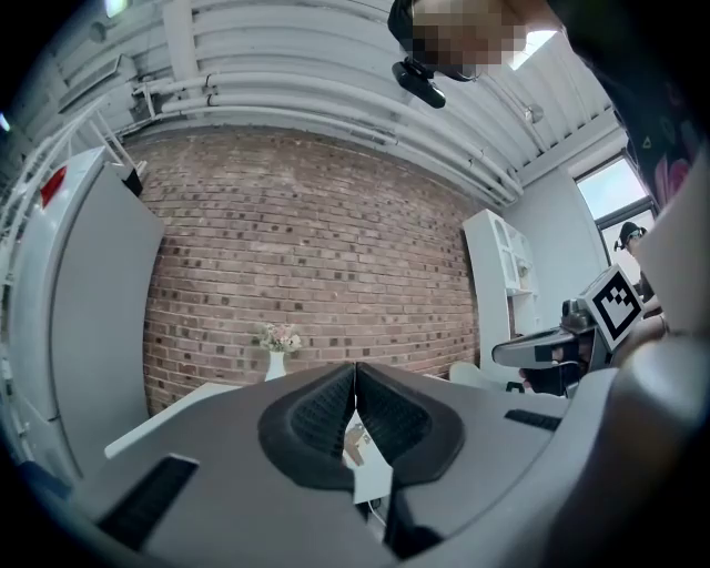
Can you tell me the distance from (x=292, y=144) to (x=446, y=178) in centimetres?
173.8

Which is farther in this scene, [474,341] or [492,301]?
[474,341]

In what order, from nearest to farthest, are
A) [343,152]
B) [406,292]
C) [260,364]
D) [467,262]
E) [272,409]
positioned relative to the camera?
[272,409] → [260,364] → [406,292] → [343,152] → [467,262]

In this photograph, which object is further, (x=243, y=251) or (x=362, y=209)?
(x=362, y=209)

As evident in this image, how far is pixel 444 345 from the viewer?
3.596 ft

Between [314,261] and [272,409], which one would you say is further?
[314,261]

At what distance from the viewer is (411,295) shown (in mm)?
1088

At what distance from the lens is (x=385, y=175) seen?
1303 mm

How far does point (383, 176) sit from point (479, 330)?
153.1 cm

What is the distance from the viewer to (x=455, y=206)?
1.57 meters

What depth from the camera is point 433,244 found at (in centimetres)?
128.5

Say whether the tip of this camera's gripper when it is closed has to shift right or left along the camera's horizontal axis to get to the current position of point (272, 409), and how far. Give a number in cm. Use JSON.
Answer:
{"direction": "left", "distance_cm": 3.8}

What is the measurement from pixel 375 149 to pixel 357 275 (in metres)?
1.34

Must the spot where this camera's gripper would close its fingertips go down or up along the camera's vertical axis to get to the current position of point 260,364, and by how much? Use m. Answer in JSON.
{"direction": "down", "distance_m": 0.348}

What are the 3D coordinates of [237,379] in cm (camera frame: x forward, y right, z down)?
(65.6, -56.9, 47.7)

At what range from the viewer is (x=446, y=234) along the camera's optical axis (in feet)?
4.54

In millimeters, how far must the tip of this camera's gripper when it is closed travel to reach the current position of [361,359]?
857

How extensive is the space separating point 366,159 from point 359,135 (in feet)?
1.08

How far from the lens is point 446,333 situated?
1.13 metres

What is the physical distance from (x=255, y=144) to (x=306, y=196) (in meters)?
0.68

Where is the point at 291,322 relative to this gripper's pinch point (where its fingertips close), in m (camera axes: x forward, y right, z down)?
(0.698, -0.328, 0.148)

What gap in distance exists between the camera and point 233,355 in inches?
26.67

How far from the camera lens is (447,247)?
4.404 ft

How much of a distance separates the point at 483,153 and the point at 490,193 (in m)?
0.72

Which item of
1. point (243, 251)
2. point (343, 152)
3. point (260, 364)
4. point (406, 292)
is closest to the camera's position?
point (260, 364)

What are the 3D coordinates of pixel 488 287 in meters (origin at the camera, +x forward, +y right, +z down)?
(1.146, 1.086, 0.042)

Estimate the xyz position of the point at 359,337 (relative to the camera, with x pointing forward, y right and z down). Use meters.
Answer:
(0.908, 0.031, 0.309)
